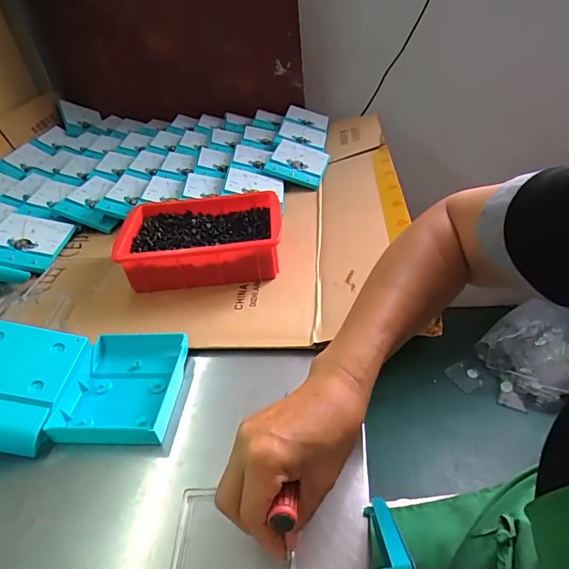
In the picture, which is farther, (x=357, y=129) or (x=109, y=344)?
(x=357, y=129)

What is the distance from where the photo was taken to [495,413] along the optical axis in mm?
1191

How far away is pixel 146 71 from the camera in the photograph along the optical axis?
91.1cm

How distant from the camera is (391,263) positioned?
36.0cm

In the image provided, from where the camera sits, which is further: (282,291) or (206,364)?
(282,291)

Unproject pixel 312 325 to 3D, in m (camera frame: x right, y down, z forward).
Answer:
(0.030, 0.045, 0.447)

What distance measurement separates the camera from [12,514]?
326 mm

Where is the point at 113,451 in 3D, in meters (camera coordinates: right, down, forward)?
(-0.150, 0.147, 0.363)

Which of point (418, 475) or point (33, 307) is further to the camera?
point (418, 475)

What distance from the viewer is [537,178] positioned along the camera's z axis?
30.1 centimetres

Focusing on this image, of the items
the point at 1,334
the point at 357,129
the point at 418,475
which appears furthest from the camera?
the point at 418,475

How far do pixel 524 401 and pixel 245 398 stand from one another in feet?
3.65

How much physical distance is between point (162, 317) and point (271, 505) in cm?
28.4

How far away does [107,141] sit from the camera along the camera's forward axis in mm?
869

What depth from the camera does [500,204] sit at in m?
0.31

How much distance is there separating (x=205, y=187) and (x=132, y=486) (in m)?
0.46

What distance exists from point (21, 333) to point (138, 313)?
4.73 inches

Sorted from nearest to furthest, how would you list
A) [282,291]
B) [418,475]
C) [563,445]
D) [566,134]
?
1. [563,445]
2. [282,291]
3. [418,475]
4. [566,134]

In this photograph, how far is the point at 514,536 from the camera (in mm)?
350

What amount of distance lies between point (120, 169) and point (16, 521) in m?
0.59

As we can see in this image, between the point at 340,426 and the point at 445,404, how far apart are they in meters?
1.10

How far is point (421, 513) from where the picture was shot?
1.573 feet

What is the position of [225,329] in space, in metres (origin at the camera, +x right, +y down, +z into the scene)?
(-0.065, 0.049, 0.454)
